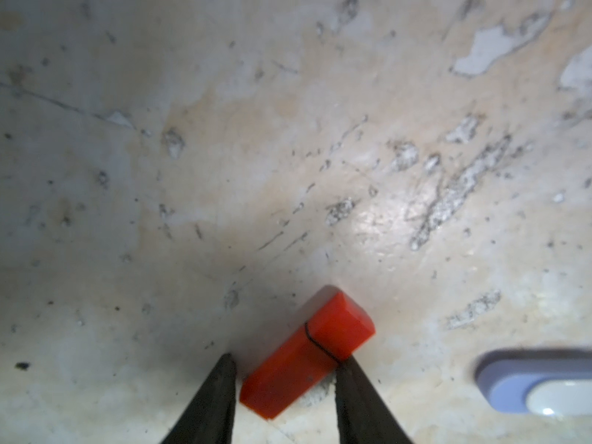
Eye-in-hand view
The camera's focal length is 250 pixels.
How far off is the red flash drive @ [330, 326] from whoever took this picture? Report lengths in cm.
The depth is 8.3 cm.
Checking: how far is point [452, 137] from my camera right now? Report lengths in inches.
Approximately 2.8 in.
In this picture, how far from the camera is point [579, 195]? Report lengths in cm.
Approximately 7.6 cm.
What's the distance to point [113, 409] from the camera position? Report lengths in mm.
The camera is 102 mm from point [113, 409].
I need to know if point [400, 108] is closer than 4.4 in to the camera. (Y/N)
Y.
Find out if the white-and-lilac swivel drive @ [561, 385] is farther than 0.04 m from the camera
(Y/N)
Y.
